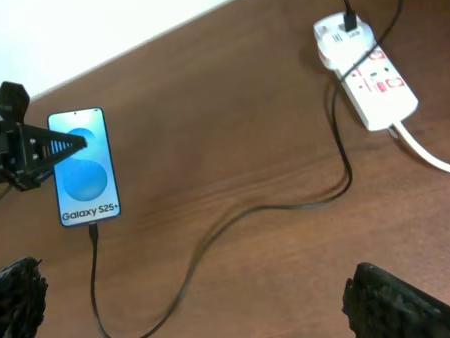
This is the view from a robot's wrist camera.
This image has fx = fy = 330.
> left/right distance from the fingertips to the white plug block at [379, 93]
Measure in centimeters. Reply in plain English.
The side offset from the fingertips to the white plug block at [379, 93] works out to 23.6 centimeters right.
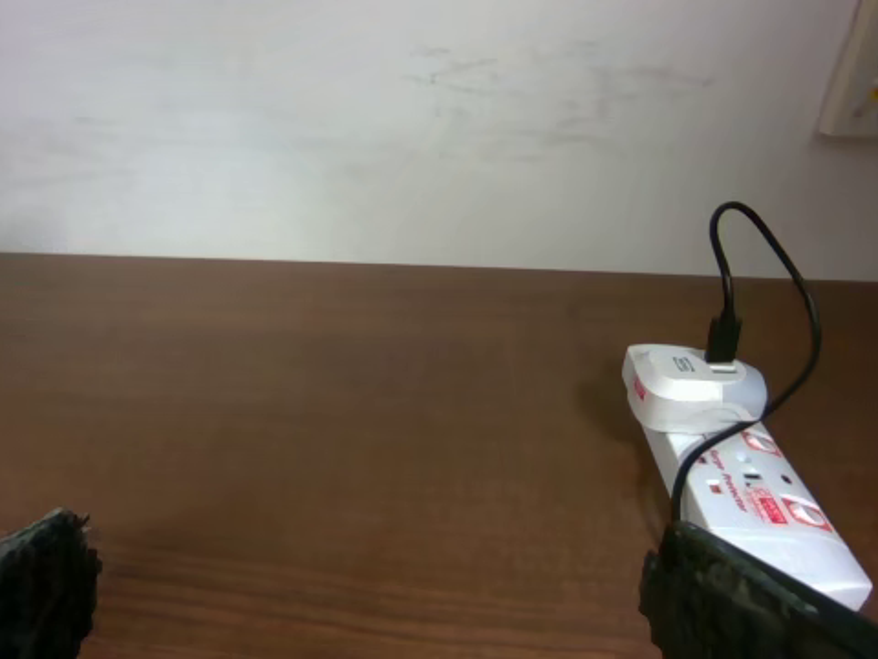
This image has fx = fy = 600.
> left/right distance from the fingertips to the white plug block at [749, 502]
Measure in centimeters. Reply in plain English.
The side offset from the fingertips to the white plug block at [749, 502] works out to 18.7 centimeters right.
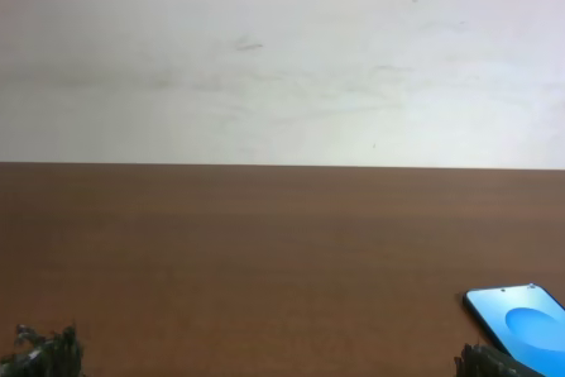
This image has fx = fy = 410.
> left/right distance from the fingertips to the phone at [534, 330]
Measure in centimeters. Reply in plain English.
The side offset from the fingertips to the phone at [534, 330] works out to 20.8 centimeters right.
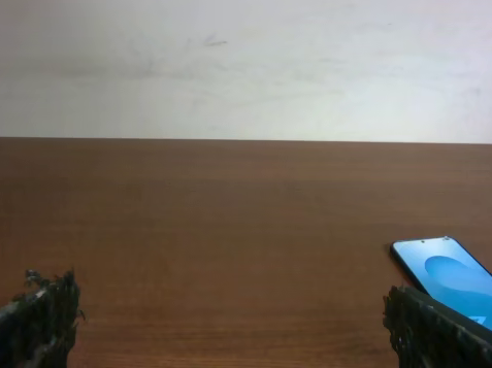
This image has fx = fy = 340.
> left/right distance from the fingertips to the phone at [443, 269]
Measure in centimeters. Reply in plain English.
The side offset from the fingertips to the phone at [443, 269] works out to 20.6 centimeters right.
